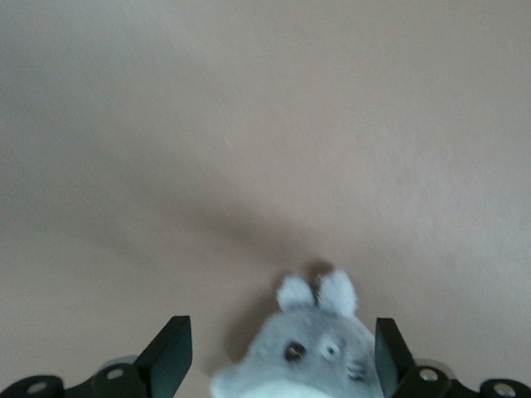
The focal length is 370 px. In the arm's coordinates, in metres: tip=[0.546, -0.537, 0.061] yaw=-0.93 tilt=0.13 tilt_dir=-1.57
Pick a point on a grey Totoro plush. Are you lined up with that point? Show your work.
Grey Totoro plush: pixel (300, 371)
Spot straight below the gripper: (278, 295)
Error right in the picture ≈ 0.008 m
Error up in the picture ≈ -0.019 m
Picture right, in the arm's axes = (cos(yaw), sin(yaw)) = (cos(-0.93), sin(-0.93)) = (0.598, -0.802)
Picture up, in the arm's axes = (-sin(yaw), cos(yaw)) = (0.802, 0.598)
Move = error right × picture right + error up × picture up = 0.008 × (0.598, -0.802) + (-0.019) × (0.802, 0.598) = (-0.010, -0.018) m
Goal = tip + move = (0.546, -0.537) + (-0.010, -0.018) = (0.536, -0.555) m
Distance to move = √((-0.010)² + (-0.018)²) = 0.021 m
Lined up (within 0.02 m)? 0.021 ≥ 0.02, so no
